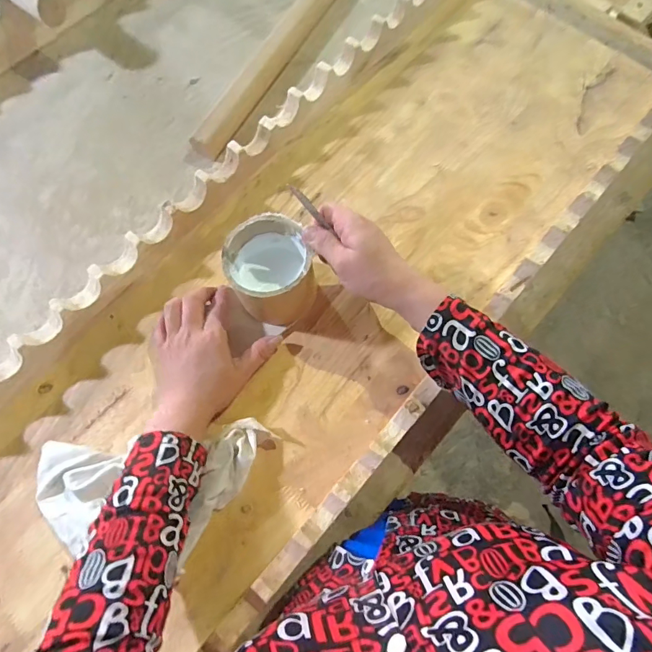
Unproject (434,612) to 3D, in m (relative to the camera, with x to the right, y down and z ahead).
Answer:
(0.060, 0.157, 0.215)

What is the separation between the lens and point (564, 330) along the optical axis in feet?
4.665

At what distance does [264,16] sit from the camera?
673 millimetres

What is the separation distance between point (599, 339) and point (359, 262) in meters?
1.415

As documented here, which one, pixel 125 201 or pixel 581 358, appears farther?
pixel 581 358

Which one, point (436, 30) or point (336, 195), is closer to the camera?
point (336, 195)

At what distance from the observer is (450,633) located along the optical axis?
19.9 centimetres

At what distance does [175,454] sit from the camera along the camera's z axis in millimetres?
369

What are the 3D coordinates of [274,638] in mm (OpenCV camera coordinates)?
(-29, 179, 229)

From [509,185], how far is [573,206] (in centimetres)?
8.2

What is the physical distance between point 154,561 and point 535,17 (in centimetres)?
77.5

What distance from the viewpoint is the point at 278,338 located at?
1.488 feet

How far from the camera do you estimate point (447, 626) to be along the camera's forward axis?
205 mm

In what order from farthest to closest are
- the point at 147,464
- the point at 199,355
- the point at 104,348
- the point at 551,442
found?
the point at 104,348 > the point at 199,355 > the point at 147,464 > the point at 551,442

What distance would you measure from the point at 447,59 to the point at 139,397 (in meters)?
0.573

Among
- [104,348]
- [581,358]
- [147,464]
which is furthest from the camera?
[581,358]

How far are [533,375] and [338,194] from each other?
312 mm

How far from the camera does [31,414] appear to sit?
0.455 m

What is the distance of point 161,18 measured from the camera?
0.678m

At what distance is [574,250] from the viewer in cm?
50.6

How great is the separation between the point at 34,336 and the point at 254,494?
0.275 m

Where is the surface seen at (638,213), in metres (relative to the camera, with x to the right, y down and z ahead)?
(1.187, -0.418, 1.601)

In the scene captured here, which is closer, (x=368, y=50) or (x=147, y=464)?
(x=147, y=464)
